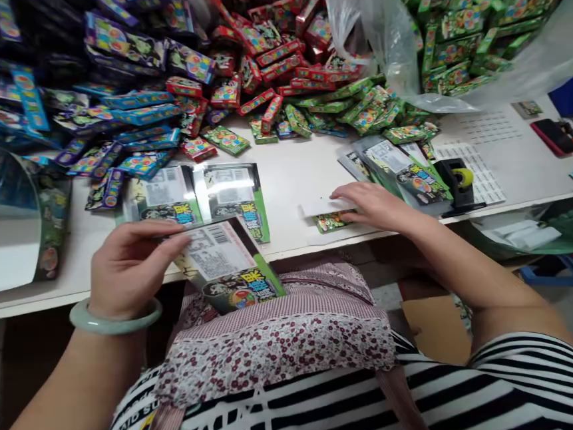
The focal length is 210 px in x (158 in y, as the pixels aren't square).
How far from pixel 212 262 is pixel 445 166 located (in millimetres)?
460

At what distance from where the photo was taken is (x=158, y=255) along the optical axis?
222 millimetres

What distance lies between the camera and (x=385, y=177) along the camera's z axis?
15.56 inches

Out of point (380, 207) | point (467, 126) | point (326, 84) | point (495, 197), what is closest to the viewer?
point (380, 207)

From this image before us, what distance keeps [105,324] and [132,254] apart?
8.1 cm

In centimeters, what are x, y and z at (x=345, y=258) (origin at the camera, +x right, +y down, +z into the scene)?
(14.7, 14.2, 51.8)

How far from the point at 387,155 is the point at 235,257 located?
1.184 ft

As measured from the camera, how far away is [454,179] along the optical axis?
38.0 cm

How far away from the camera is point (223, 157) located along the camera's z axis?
420mm

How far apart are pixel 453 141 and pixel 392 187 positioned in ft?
0.997

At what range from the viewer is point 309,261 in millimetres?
454

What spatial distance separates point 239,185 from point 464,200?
0.441m

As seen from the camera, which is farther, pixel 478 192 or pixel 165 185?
pixel 478 192

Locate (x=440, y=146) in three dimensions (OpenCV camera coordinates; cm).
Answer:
(37.7, -22.1, 47.0)

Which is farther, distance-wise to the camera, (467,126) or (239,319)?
(467,126)

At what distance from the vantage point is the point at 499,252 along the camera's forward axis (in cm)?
47.9

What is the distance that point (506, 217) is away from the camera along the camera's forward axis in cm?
54.2

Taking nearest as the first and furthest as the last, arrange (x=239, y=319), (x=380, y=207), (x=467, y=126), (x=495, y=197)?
(x=239, y=319)
(x=380, y=207)
(x=495, y=197)
(x=467, y=126)

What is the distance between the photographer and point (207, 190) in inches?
15.29

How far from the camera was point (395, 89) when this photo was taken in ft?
1.155

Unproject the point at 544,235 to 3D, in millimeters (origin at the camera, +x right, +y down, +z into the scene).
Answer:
(752, 80, 522)

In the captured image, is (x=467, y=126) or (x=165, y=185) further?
(x=467, y=126)

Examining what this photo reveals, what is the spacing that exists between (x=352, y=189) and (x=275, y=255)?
0.186 meters
